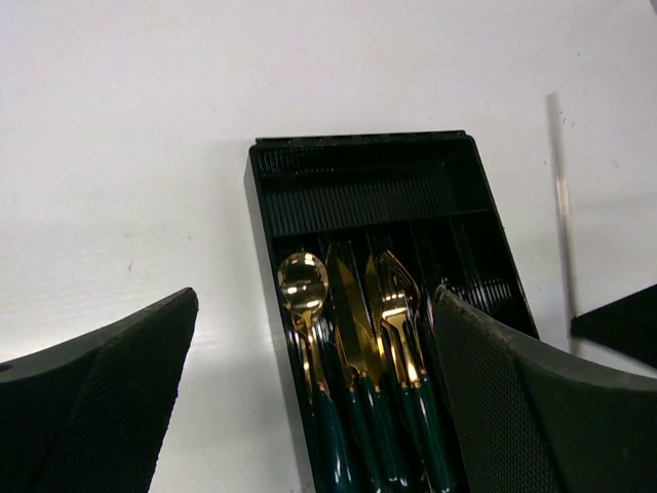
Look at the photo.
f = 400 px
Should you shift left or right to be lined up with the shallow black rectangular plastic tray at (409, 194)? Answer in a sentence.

To grasp the shallow black rectangular plastic tray at (409, 194), the jaws have to slide right.

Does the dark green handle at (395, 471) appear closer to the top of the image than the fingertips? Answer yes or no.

No.

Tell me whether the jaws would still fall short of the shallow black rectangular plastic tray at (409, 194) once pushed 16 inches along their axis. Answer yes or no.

No.

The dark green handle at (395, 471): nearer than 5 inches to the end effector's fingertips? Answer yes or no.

No.

